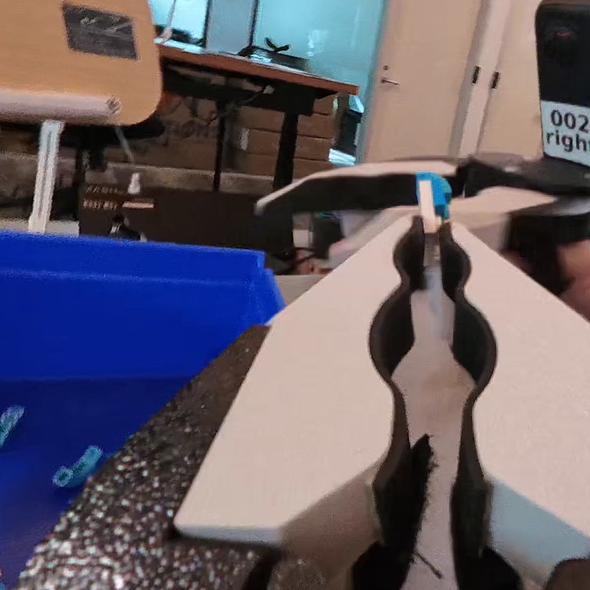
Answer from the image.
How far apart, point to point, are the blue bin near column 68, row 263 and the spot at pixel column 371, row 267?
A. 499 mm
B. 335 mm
B. 335 mm
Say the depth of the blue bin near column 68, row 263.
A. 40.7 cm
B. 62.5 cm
A. 40.7 cm
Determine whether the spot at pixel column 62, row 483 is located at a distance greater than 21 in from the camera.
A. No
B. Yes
A. No
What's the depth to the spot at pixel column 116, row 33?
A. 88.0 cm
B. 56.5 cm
B. 56.5 cm
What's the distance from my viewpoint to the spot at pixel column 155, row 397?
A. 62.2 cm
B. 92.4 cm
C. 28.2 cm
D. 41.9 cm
D. 41.9 cm
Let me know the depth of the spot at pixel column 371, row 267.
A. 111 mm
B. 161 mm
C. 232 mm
A. 111 mm
